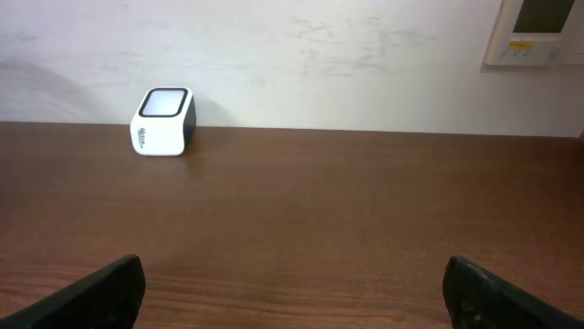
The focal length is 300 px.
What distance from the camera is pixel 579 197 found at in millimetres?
429

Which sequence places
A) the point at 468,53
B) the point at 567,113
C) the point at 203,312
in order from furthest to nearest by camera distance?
the point at 567,113
the point at 468,53
the point at 203,312

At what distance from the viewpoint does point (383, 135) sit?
0.612 meters

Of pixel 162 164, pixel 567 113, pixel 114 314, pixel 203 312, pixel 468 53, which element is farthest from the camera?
pixel 567 113

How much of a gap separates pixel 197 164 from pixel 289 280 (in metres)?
0.277

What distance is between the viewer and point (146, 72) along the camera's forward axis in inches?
23.23

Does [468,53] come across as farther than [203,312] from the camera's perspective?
Yes

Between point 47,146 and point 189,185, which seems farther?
point 47,146

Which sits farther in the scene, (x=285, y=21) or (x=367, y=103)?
(x=367, y=103)

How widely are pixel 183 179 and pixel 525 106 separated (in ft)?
2.168

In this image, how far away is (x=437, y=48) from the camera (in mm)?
540

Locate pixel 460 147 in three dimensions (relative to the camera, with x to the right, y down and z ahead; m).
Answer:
(0.328, -0.030, 0.565)

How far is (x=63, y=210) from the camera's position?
38.6cm

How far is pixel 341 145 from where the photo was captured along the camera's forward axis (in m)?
0.566

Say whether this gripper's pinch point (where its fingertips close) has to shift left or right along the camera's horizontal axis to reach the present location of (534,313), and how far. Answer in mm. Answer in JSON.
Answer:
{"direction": "right", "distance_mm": 50}

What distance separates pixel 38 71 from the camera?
0.601m

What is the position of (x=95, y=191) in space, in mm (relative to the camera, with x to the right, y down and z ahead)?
(-282, 41, 426)

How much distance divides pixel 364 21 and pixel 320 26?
7.8cm

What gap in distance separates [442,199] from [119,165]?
1.667ft

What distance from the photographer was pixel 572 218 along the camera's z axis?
38.7 cm

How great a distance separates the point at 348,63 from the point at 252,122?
228 millimetres

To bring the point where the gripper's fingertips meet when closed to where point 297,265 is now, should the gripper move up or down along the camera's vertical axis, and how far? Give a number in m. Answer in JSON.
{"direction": "down", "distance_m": 0.073}

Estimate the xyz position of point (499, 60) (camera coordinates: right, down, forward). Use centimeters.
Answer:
(38.4, -18.7, 53.6)

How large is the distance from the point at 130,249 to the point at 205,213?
3.70 inches

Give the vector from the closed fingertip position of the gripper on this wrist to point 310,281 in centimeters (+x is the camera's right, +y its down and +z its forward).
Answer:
(2.1, 8.3, 20.0)

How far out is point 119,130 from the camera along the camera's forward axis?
2.034ft

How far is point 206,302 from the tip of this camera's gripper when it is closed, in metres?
0.217
